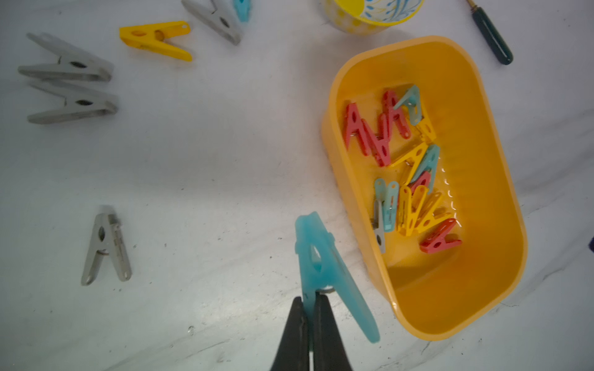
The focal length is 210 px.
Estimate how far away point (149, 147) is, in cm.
18.7
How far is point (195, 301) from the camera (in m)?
0.194
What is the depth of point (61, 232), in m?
0.171
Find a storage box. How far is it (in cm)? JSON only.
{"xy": [450, 289], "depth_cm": 22.8}
